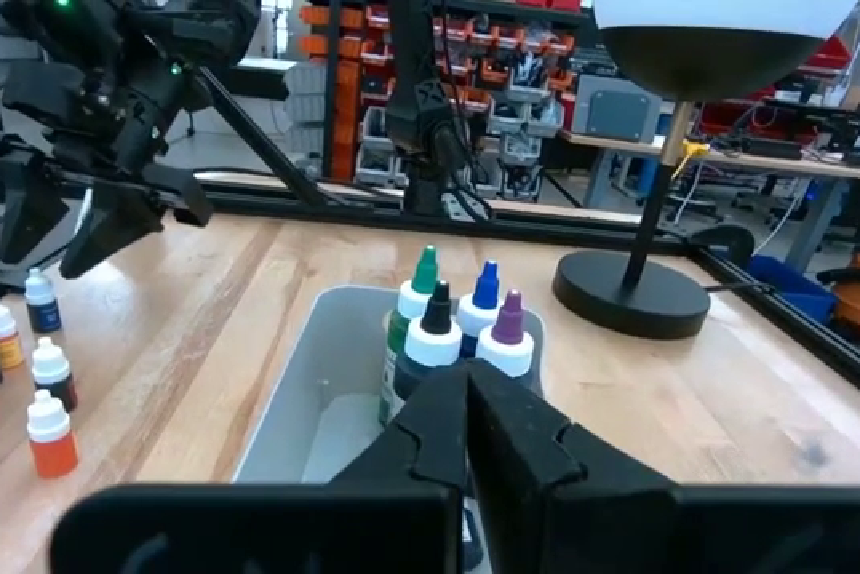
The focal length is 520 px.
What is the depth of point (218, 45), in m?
0.434
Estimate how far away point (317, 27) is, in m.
2.387
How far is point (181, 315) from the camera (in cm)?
42.8
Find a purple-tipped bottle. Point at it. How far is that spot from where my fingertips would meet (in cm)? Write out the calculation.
Where the fingertips would meet: at (463, 377), depth ≈ 10.9 cm
Purple-tipped bottle: at (504, 350), depth ≈ 24.7 cm
Ahead = object depth − fingertip depth = 24.7 − 10.9 = 13.8 cm
Right of the fingertips ≈ 3.3 cm
Down from the fingertips ≈ 1.1 cm
Total distance = √(ahead² + right² + down²) = √(13.8² + 3.3² + 1.1²) = 14.2 cm
